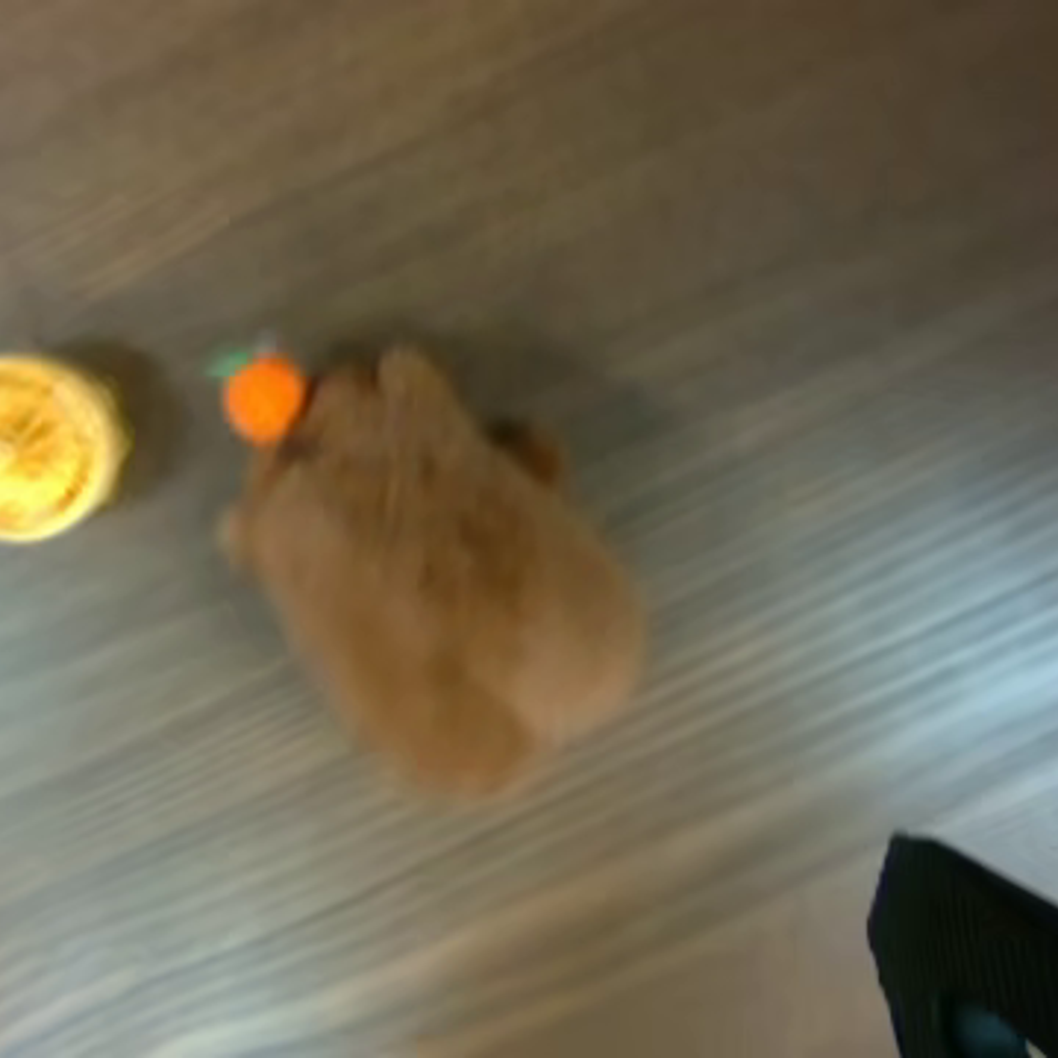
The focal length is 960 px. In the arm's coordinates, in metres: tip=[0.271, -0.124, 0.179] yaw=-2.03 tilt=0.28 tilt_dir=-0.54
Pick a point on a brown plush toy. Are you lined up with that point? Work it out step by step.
Brown plush toy: pixel (448, 586)
Where the gripper would land: (398, 602)
Error right in the picture ≈ 0.012 m
Error up in the picture ≈ 0.004 m
Picture right, in the arm's axes = (cos(yaw), sin(yaw)) = (cos(-2.03), sin(-2.03)) = (-0.443, -0.896)
Picture up, in the arm's axes = (-sin(yaw), cos(yaw)) = (0.896, -0.443)
Move = error right × picture right + error up × picture up = 0.012 × (-0.443, -0.896) + 0.004 × (0.896, -0.443) = (-0.002, -0.013) m
New position = tip + move = (0.271, -0.124) + (-0.002, -0.013) = (0.269, -0.137) m
Length of the move = √((-0.002)² + (-0.013)²) = 0.013 m
Lined up (within 0.02 m)? 0.013 < 0.02, so yes
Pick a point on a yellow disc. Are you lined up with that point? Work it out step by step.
Yellow disc: pixel (22, 436)
Where the gripper would land: (398, 602)
Error right in the picture ≈ -0.105 m
Error up in the picture ≈ 0.033 m
Picture right, in the arm's axes = (cos(yaw), sin(yaw)) = (cos(-2.03), sin(-2.03)) = (-0.443, -0.896)
Picture up, in the arm's axes = (-sin(yaw), cos(yaw)) = (0.896, -0.443)
Move = error right × picture right + error up × picture up = -0.105 × (-0.443, -0.896) + 0.033 × (0.896, -0.443) = (0.076, 0.079) m
New position = tip + move = (0.271, -0.124) + (0.076, 0.079) = (0.347, -0.045) m
Length of the move = √(0.076² + 0.079²) = 0.110 m
Lined up (within 0.02 m)? 0.110 ≥ 0.02, so no
